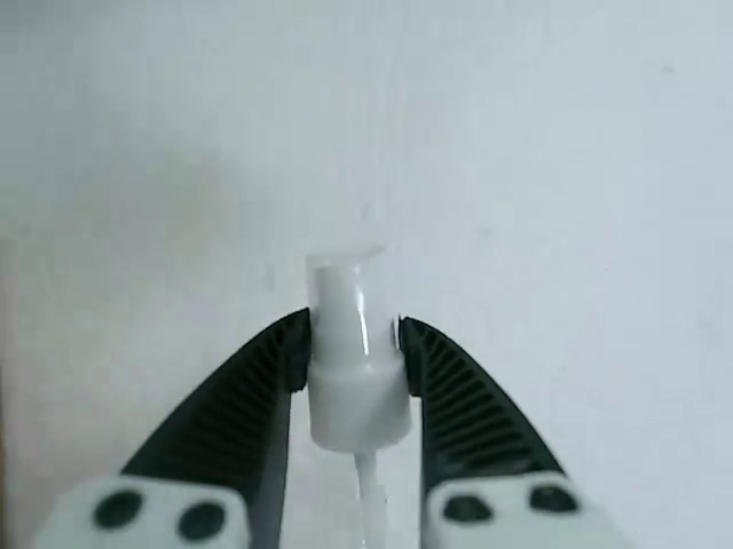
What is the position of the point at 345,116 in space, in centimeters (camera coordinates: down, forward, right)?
(-6.5, 21.9, -0.6)

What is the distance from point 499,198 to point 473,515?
17.0cm

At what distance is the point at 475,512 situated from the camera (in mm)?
75

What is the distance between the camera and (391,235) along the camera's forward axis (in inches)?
8.67

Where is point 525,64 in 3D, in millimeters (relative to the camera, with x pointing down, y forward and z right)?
(-90, 227, 72)

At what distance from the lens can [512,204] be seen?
0.225 m

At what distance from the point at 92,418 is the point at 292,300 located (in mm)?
93

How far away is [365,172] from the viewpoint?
21.9cm

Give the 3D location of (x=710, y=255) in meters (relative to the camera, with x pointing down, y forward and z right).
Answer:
(-0.007, 0.234, 0.157)

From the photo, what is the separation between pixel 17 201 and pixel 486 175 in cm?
19.2

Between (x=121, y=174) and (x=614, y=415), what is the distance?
0.760ft

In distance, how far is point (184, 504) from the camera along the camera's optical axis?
0.240 ft

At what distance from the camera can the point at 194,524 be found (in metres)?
0.073

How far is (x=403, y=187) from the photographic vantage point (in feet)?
0.724

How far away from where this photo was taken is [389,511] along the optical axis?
0.220 m

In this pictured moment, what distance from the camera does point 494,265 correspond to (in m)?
0.224

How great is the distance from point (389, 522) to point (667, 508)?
12.4 centimetres

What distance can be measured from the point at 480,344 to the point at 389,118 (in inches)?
4.10
